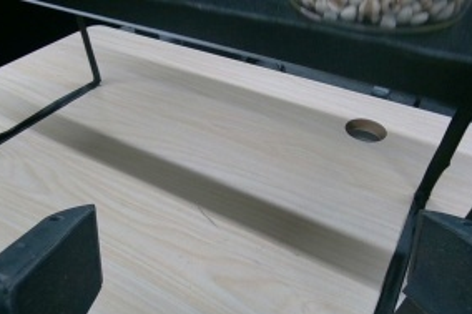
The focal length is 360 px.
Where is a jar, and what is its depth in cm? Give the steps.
Pixel: (431, 17)
Edges: (308, 16), (459, 16)
Span in the image = 459 - 308 = 151 px
True span ≈ 4.9 cm
Depth = focal length · true span / span in the image = 360 · 4.9 / 151 = 11.7 cm
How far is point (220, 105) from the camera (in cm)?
48.7
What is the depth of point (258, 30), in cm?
13.4
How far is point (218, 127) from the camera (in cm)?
45.2
